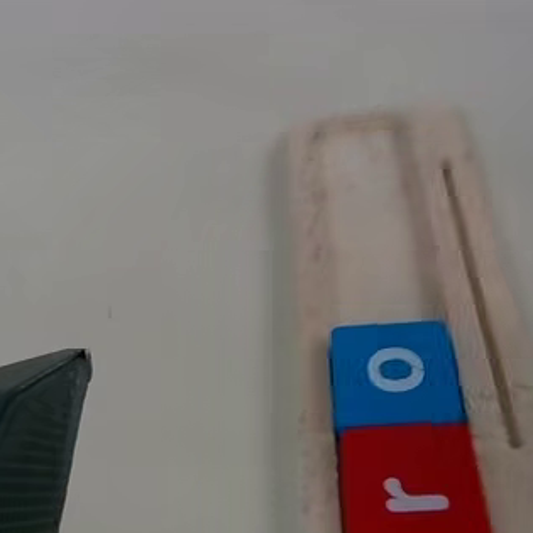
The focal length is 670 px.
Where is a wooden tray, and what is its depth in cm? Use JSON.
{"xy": [391, 222], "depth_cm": 20.4}
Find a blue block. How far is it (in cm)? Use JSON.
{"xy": [391, 369], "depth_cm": 16.8}
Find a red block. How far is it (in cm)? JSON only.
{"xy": [413, 505], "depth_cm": 14.7}
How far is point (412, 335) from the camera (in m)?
0.17
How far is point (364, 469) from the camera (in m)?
0.15
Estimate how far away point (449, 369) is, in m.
0.17
